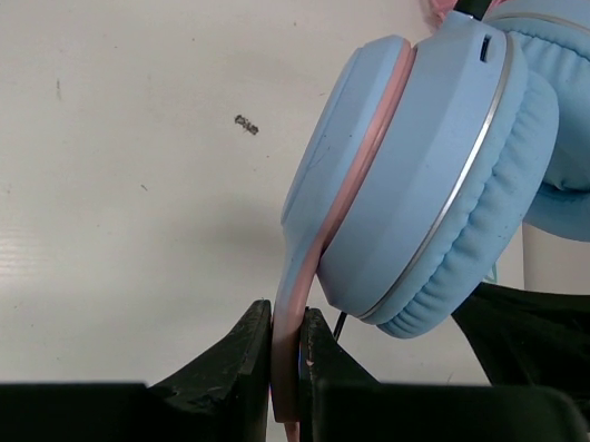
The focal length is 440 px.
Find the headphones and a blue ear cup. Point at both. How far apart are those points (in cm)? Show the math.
Headphones: pixel (519, 116), depth ≈ 9.7 cm
Blue ear cup: pixel (450, 188), depth ≈ 9.4 cm
Gap in the image plane ≈ 2.4 cm
Depth gap = 9.7 - 9.4 = 0.3 cm
Straight-line distance = √(gap in the image plane² + depth gap²) = √(2.4² + 0.3²) = 2.4 cm
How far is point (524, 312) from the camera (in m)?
0.253
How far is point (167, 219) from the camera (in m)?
0.403
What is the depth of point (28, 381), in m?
0.334
